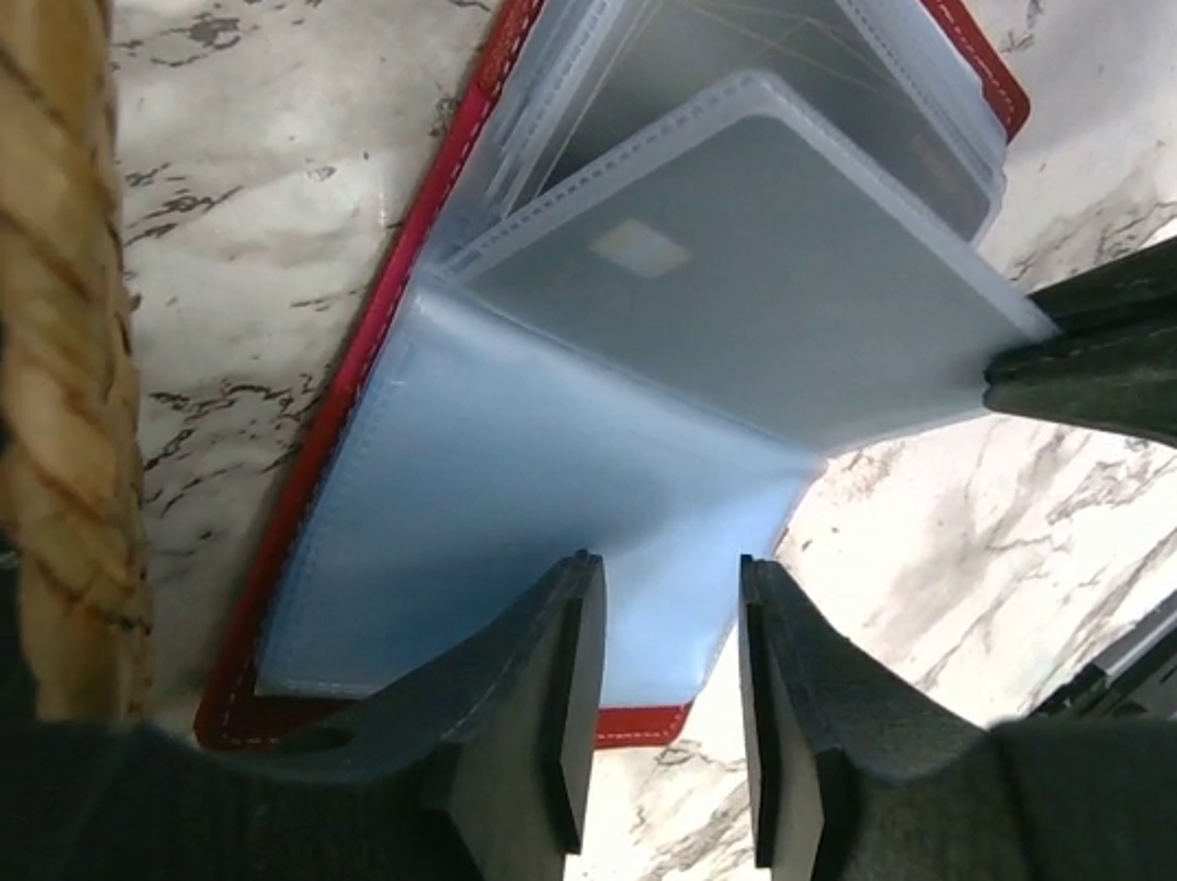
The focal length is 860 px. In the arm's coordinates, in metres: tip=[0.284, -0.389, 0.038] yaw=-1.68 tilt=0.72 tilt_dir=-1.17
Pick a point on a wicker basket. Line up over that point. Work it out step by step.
Wicker basket: pixel (71, 463)
Going straight down, the gripper lands at: (632, 545)
Offset right in the image ≈ -0.071 m
Offset up in the image ≈ 0.068 m
Image right, in the arm's axes = (cos(yaw), sin(yaw)) = (cos(-1.68), sin(-1.68)) = (-0.109, -0.994)
Image up, in the arm's axes = (-sin(yaw), cos(yaw)) = (0.994, -0.109)
Move = offset right × image right + offset up × image up = -0.071 × (-0.109, -0.994) + 0.068 × (0.994, -0.109) = (0.075, 0.063) m
Goal = tip + move = (0.284, -0.389) + (0.075, 0.063) = (0.359, -0.326) m
Distance to move = √(0.075² + 0.063²) = 0.098 m
Lined up before the move (within 0.02 m)? 0.098 ≥ 0.02, so no
